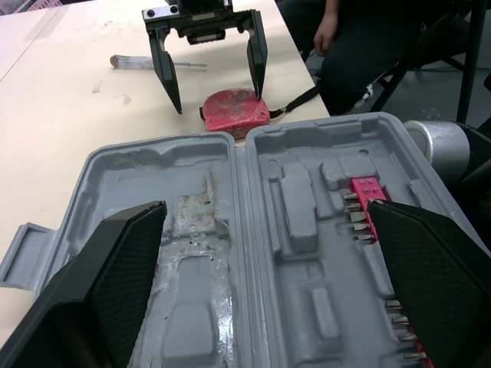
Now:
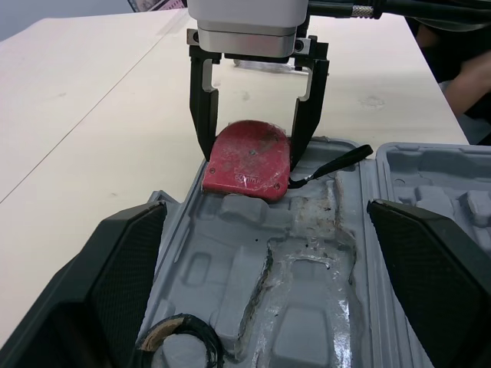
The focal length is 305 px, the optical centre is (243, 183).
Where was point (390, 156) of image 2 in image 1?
[257, 141]
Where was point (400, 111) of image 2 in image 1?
[272, 92]
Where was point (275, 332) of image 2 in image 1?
[165, 334]
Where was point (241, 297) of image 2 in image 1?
hidden
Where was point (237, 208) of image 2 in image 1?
hidden
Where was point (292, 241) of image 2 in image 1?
[177, 242]
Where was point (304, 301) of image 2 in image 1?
[190, 297]
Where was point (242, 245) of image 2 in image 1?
hidden
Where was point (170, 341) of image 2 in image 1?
out of view
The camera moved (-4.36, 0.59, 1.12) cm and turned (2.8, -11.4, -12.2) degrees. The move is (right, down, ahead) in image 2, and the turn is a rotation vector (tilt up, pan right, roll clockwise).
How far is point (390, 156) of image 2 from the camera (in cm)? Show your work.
Same point in image 1: (257, 141)
Lens distortion: small
With the camera's turn undone = (257, 141) rotated by (-2.8, 11.4, 12.2) degrees = (326, 166)
Shift in x = 326 - 390 = -64 px
Pixels from centre = 326 - 243 = 83 px
Depth = (focal length * move right - pixels from centre * move ahead) / shift = (305 * (-4.36) - 83 * 1.12) / (-64) = (-1329.8 - 92.96) / (-64) = -1422.76 / (-64) = 22.2 cm
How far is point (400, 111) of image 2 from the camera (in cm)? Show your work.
Same point in image 1: (272, 92)
Lens distortion: small
With the camera's turn undone = (272, 92) rotated by (-2.8, 11.4, 12.2) degrees = (352, 119)
Shift in x = 352 - 400 = -48 px
Pixels from centre = 352 - 243 = 109 px
Depth = (focal length * move right - pixels from centre * move ahead) / shift = (305 * (-4.36) - 109 * 1.12) / (-48) = (-1329.8 - 122.08) / (-48) = -1451.88 / (-48) = 30.2 cm
